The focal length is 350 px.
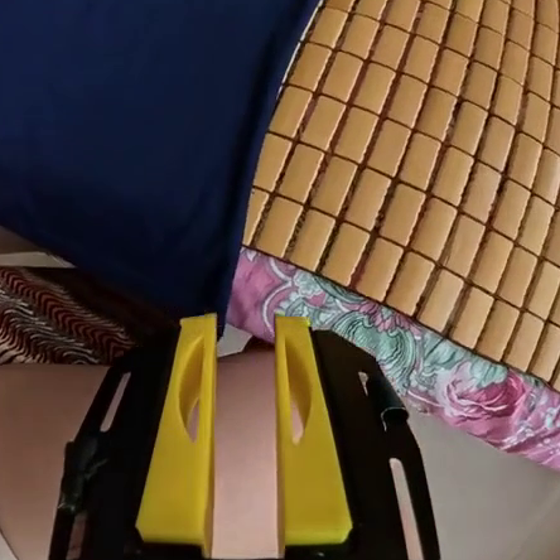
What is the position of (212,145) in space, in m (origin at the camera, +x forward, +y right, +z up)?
(0.232, -0.045, 0.093)

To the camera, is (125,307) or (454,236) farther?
(125,307)

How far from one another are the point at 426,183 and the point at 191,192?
157 mm

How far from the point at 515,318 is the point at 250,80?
243 mm

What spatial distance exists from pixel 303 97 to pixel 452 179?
11.2 cm

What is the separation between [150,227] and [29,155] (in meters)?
0.145

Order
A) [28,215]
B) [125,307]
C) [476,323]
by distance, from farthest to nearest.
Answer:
1. [125,307]
2. [28,215]
3. [476,323]

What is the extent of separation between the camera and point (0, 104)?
0.256 meters

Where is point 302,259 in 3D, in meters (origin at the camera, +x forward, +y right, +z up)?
(0.227, 0.014, 0.013)

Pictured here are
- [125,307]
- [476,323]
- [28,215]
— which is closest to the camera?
[476,323]

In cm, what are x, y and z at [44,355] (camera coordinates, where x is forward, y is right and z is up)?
(30.5, -24.0, -7.2)

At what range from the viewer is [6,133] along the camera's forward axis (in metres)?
0.255

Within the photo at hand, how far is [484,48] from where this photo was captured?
212 mm

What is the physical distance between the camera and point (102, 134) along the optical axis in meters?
0.243

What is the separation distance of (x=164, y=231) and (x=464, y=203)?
0.204 m

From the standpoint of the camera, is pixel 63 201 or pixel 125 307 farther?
pixel 125 307

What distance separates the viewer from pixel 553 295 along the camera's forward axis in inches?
8.18

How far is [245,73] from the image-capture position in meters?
0.230

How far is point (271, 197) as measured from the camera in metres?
0.230

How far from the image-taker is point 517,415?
0.216 m

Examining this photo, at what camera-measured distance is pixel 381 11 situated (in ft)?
0.717

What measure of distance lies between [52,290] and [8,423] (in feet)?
1.039
